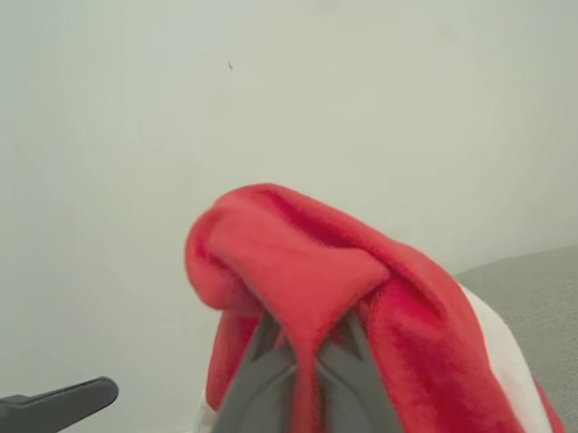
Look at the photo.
From the viewpoint of this photo, the surface at x=531, y=154 is 24 inches away.
As the crow flies, the surface at x=427, y=59 to the surface at x=168, y=312 is 19 inches.
The surface at x=427, y=59 has a depth from the camera of 23 inches.
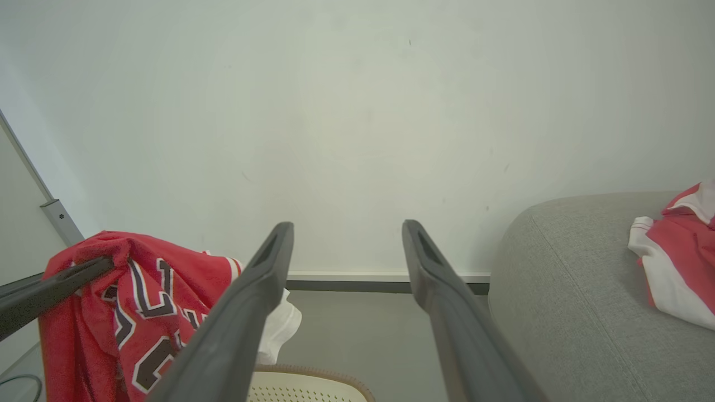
From the viewpoint of this photo, the surface at x=659, y=264 is 9 inches away.
As the crow flies, the surface at x=587, y=240 to the surface at x=82, y=139 is 43 inches.
The surface at x=294, y=384 has a depth from the camera of 18 inches.
